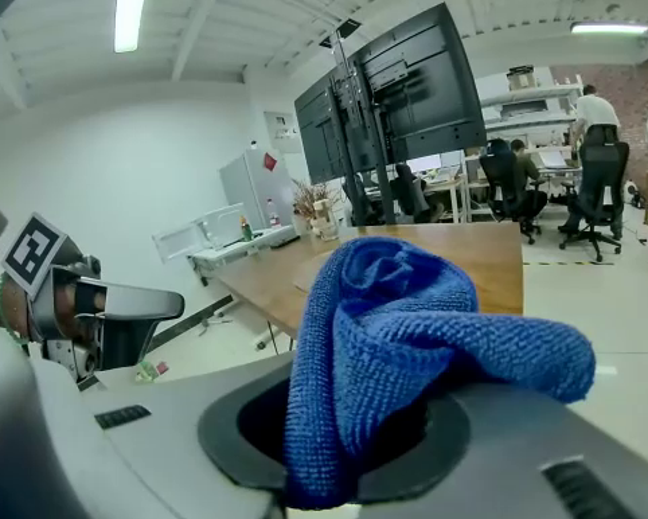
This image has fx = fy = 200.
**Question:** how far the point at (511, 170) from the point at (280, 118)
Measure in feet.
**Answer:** 9.2 ft

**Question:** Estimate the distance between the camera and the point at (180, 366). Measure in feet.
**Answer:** 4.7 ft

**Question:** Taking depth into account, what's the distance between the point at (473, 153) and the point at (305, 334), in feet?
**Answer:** 12.0 ft

